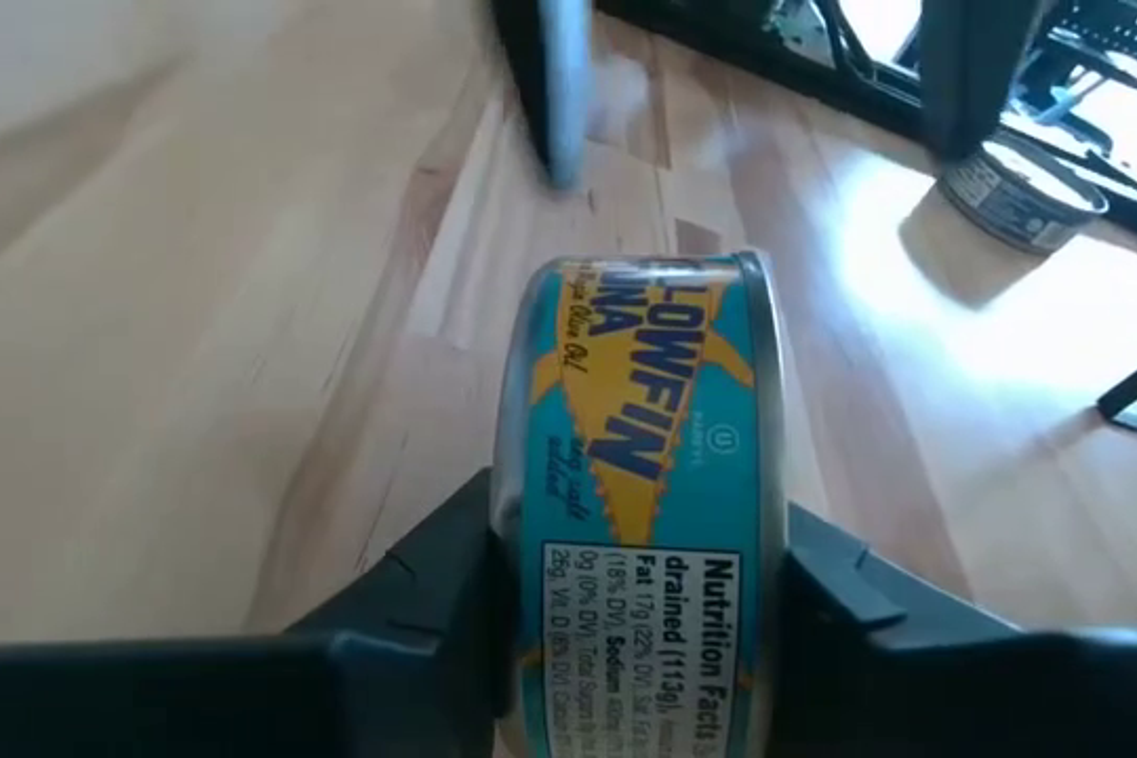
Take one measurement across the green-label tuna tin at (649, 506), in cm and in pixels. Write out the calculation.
True size: about 3.3 cm
Edges: (493, 509), (782, 504)
Apparent size = sqrt((782 - 493)^2 + (509 - 504)^2) = 289 px
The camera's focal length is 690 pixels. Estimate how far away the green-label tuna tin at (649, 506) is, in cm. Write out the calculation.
Depth = focal length * true size / apparent size = 690 * 3.3 / 289 = 7.9 cm
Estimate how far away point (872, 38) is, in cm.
48.0
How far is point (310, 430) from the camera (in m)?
0.158
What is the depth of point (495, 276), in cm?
21.8
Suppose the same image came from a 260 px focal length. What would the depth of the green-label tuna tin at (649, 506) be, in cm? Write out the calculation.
Depth = focal length * true size / apparent size = 260 * 3.3 / 289 = 3.0 cm
